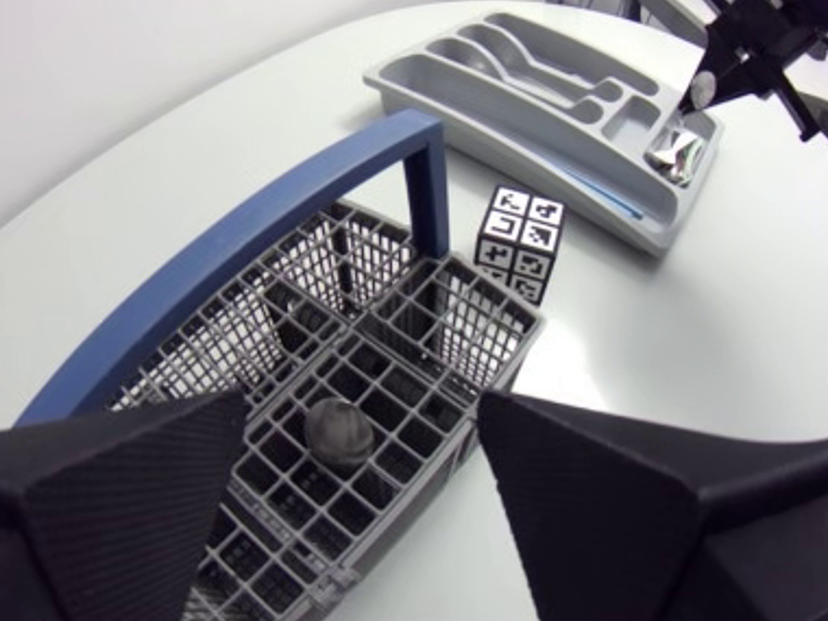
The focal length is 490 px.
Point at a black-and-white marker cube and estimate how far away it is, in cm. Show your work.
Position in the image: (524, 218)
Edge pixels: (479, 232), (554, 256)
Size in pixels = sqrt((554 - 479)**2 + (256 - 232)**2) = 79 px
Physical size ~ 5.7 cm
Distance = focal length * physical size / size in pixels = 490 * 5.7 / 79 = 35.4 cm
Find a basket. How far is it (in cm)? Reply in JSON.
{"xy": [393, 338], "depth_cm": 23.9}
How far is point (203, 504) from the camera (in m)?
0.082
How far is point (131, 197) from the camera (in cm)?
50.4
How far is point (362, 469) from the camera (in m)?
0.193
